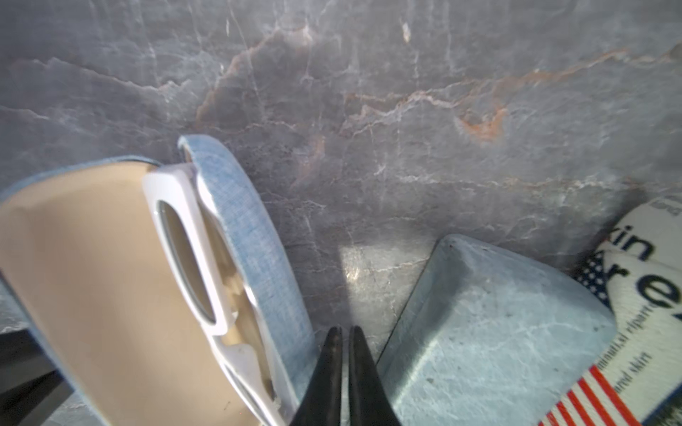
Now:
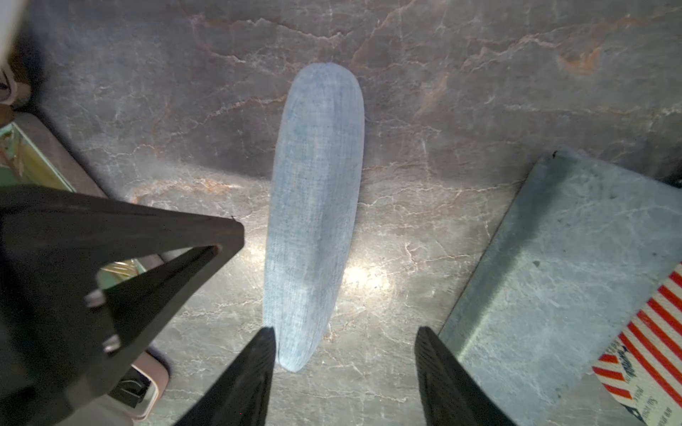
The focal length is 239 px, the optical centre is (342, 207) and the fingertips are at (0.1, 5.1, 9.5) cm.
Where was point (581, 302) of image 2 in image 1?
[481, 414]
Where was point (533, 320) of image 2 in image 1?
out of view
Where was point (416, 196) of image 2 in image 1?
[308, 278]
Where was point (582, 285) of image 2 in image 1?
[481, 399]
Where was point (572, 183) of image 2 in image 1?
[462, 300]
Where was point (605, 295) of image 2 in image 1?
[505, 407]
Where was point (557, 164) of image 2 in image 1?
[451, 264]
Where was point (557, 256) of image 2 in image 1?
[452, 373]
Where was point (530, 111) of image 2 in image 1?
[429, 183]
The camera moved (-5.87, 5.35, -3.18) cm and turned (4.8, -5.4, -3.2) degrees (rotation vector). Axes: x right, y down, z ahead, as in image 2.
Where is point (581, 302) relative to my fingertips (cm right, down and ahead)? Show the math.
Match in image 1: (481, 414)
Lens distortion: small
Corrected for the turn = (481, 414) rotated by (-4.8, 5.4, 3.2) degrees = (513, 477)
Disparity in y = 477 − 302 = 175 px
Pixels from centre = 477 − 207 = 270 px
Depth = (focal length × move down − pixels from centre × move ahead) ÷ disparity = (239 × 5.35 − 270 × (-3.18)) ÷ 175 = (1278.65 − (-858.6)) ÷ 175 = 2137.25 ÷ 175 = 12.2 cm
Right of the camera ≈ 12.2 cm
Down from the camera ≈ 4.6 cm
Offset = (right, down, depth) − fingertips = (12.2, 4.6, 12.2) − (0.1, 5.1, 9.5) = (12.1, -0.5, 2.7) cm
Between the fingers? no
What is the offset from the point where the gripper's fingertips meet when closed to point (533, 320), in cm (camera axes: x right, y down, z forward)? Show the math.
Match in image 1: out of view, so can't triangulate
Depth by eye ≈ 13.4 cm
Right of the camera ≈ 10.7 cm
Down from the camera ≈ 5.9 cm
Offset = (right, down, depth) − fingertips = (10.7, 5.9, 13.4) − (0.1, 5.1, 9.5) = (10.6, 0.8, 3.9) cm
Between the fingers? no
